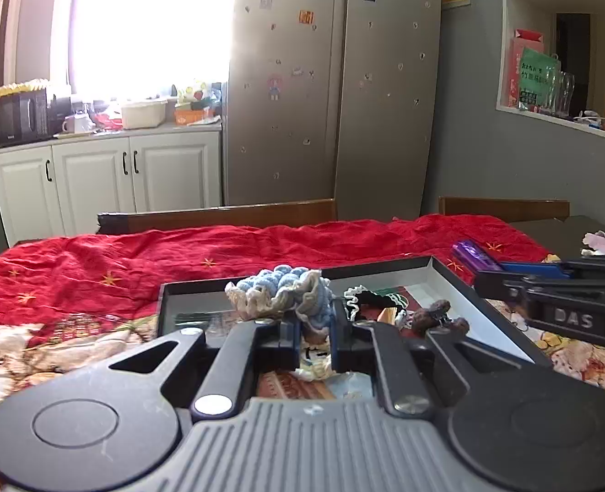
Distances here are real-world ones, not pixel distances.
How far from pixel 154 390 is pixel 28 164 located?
1.95m

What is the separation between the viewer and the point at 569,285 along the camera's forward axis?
0.14 meters

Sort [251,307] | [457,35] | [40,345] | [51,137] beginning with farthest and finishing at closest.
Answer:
[51,137] > [457,35] > [40,345] > [251,307]

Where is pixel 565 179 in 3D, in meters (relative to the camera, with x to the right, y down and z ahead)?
(0.877, -0.208, 0.872)

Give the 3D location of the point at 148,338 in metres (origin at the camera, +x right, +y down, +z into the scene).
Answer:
(-0.156, 0.095, 0.312)

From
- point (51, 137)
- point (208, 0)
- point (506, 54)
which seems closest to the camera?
point (506, 54)

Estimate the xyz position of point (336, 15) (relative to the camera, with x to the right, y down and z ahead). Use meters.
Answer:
(0.128, -0.903, 1.117)

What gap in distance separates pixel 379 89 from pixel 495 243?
39.67 inches

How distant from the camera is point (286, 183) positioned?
1.39m

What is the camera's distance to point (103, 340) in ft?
0.97

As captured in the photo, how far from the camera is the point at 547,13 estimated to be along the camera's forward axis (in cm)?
91.2

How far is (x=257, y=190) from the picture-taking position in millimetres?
1370

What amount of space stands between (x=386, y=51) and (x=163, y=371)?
1.48 metres

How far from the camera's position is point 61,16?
51.96 inches

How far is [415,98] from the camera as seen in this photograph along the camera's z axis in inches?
53.43

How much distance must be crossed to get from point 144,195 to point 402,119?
130.2 cm

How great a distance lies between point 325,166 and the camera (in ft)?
4.57

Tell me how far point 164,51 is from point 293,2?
1.04 m

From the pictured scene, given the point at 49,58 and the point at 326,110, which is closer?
the point at 326,110

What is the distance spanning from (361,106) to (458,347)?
4.533 feet

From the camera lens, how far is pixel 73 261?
0.41 metres

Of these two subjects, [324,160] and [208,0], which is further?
[208,0]

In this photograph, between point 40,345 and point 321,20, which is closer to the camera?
point 40,345
